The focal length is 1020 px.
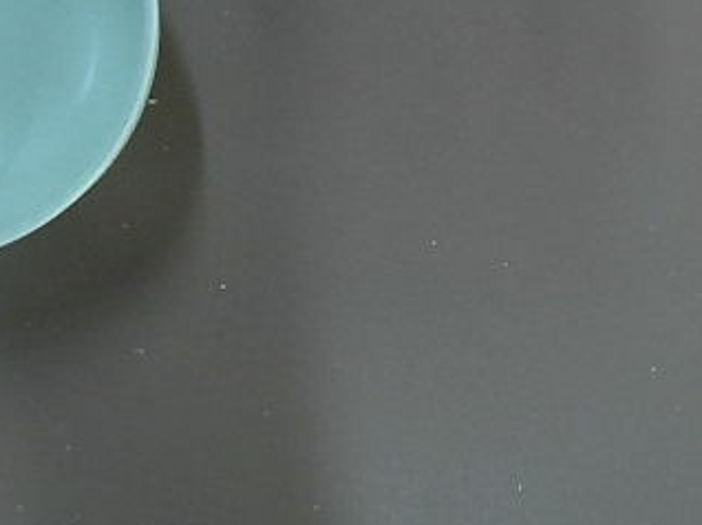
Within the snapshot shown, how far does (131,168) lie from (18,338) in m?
0.07

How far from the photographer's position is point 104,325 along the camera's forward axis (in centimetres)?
33.9

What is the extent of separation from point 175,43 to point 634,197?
0.16 meters

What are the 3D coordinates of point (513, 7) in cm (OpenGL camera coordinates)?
(5.3, 8.3, -32.5)

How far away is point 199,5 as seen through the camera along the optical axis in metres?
0.33

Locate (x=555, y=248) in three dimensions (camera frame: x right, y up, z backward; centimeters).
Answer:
(6.7, 0.5, -33.0)

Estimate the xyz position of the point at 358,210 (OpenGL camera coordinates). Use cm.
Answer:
(0.3, 1.7, -33.2)

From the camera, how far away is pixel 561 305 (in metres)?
0.33

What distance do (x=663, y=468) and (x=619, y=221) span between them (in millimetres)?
82

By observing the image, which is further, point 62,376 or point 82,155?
point 62,376

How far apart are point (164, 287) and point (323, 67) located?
89 mm

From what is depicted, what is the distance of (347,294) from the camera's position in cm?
33.5

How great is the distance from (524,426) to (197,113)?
0.15 m

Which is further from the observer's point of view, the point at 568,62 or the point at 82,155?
the point at 568,62

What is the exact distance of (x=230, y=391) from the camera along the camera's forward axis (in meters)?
0.34

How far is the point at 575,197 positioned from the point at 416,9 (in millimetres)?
80

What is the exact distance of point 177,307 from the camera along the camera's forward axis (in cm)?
33.7

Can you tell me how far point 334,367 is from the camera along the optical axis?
336mm

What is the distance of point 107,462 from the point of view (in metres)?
0.34

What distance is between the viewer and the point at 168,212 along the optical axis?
335 millimetres

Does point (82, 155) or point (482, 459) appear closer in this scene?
point (82, 155)
